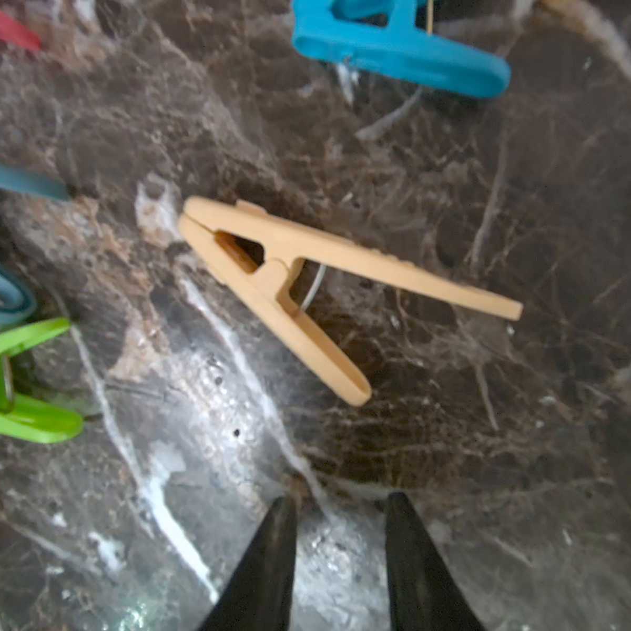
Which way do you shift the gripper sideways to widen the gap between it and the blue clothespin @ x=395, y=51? Left
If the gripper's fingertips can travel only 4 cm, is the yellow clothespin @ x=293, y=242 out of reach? Yes
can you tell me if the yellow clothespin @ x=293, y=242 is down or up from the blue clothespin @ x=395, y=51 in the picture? Down
